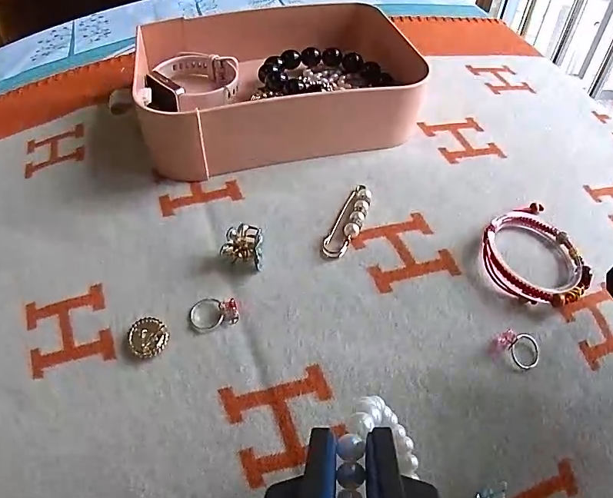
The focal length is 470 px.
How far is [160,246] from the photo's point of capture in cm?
24.1

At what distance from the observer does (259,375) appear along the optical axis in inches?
7.81

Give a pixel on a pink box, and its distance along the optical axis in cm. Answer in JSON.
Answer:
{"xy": [278, 109], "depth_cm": 24.8}

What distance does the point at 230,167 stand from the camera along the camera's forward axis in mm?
271

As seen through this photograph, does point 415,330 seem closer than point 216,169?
Yes

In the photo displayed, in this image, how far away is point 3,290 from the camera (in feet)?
0.73

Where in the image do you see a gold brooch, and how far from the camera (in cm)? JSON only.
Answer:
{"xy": [148, 337], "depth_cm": 20.4}

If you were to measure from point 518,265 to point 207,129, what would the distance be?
0.18 meters

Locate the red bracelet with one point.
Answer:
(531, 263)

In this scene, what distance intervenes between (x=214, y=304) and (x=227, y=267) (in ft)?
0.07

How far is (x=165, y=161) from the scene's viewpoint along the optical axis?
0.26 metres

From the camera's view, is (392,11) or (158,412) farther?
(392,11)

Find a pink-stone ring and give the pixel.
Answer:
(518,350)

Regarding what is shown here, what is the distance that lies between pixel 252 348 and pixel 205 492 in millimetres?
67

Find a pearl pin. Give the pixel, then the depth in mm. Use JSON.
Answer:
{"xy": [348, 230], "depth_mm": 242}

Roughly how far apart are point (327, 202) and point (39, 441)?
7.51 inches

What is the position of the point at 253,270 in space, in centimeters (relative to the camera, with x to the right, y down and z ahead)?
(-2.6, 1.1, 23.2)

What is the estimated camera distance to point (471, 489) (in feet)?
0.55

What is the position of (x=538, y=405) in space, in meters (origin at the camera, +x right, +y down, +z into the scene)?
(0.107, 0.070, 0.190)

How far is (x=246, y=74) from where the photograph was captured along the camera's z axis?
0.34 meters

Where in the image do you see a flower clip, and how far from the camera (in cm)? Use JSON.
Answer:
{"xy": [243, 248], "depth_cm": 22.5}

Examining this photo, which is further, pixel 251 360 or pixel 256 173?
pixel 256 173

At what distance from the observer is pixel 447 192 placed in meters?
0.27
